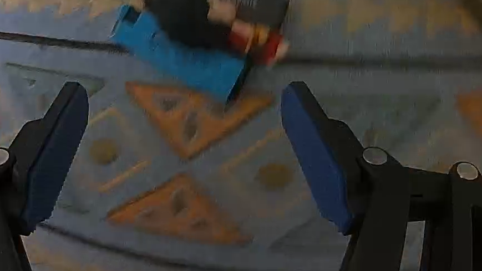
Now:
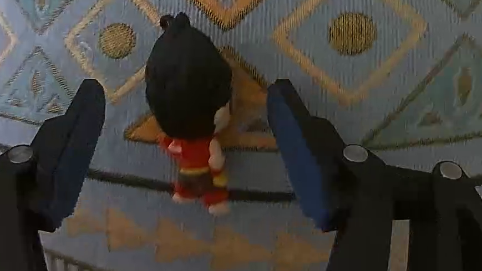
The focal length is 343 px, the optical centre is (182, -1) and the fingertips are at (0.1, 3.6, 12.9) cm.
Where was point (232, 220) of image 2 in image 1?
out of view
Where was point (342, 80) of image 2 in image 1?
[265, 205]
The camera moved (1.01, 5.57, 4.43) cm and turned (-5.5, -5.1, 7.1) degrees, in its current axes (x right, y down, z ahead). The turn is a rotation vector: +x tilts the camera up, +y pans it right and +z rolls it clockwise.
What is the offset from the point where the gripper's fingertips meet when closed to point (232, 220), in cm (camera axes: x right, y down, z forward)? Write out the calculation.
Match in image 1: out of view, so can't triangulate
Estimated depth ≈ 11.4 cm
Right of the camera ≈ 2.0 cm
Down from the camera ≈ 8.7 cm
Offset = (right, down, depth) - fingertips = (2.0, 8.7, 11.4) - (0.1, 3.6, 12.9) = (1.9, 5.1, -1.5) cm
Would the fingertips close on that exact spot? no
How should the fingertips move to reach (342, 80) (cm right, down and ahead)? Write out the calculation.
Match in image 1: (265, 205)
Lens distortion: too large to triangulate
Estimated depth ≈ 11.0 cm
Right of the camera ≈ 5.7 cm
Down from the camera ≈ 2.9 cm
Offset = (right, down, depth) - fingertips = (5.7, 2.9, 11.0) - (0.1, 3.6, 12.9) = (5.6, -0.7, -1.9) cm
Would the fingertips close on that exact spot? no
